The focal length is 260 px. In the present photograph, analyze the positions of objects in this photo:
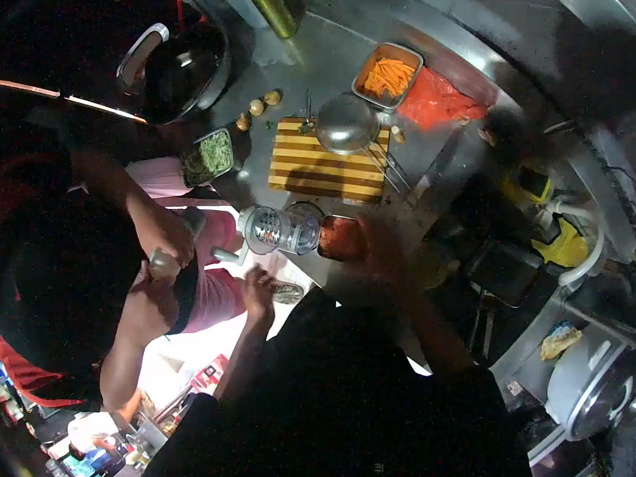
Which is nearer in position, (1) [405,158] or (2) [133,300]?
(2) [133,300]

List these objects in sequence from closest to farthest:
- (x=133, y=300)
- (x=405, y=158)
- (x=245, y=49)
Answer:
(x=133, y=300) → (x=405, y=158) → (x=245, y=49)

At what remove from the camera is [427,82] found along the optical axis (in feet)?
1.695

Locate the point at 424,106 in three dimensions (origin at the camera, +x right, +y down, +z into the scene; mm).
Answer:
(257, -326, 538)

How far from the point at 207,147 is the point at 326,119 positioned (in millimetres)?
344

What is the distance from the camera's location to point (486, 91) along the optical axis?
45.2 cm

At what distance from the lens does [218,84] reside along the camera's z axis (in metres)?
0.674

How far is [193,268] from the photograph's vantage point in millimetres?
708

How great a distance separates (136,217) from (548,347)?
125.8cm

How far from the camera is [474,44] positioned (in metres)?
0.366

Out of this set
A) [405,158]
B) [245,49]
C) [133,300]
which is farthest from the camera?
[245,49]

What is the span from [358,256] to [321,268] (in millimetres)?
137

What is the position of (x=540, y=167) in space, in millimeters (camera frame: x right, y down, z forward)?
(561, -178, 456)

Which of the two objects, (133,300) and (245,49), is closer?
(133,300)

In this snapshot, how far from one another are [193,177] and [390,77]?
1.999ft

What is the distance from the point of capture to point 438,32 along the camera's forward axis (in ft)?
1.313

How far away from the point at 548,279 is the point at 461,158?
0.525 meters

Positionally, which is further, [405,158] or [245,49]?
[245,49]

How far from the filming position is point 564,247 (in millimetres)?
525

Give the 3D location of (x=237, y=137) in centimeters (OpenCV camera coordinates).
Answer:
(-24.2, -29.6, 70.1)

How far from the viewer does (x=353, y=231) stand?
23.00 inches

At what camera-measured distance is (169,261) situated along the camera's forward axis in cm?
49.3

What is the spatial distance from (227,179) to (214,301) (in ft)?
1.440
